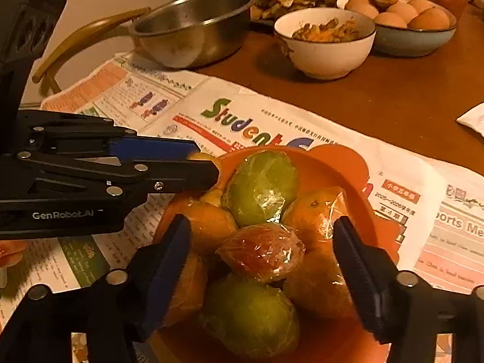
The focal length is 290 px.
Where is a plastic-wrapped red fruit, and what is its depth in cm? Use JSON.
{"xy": [265, 252], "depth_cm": 12.1}
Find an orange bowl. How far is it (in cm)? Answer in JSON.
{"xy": [338, 356], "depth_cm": 10.4}
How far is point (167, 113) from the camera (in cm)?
30.2
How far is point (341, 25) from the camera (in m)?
0.327
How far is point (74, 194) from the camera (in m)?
0.095
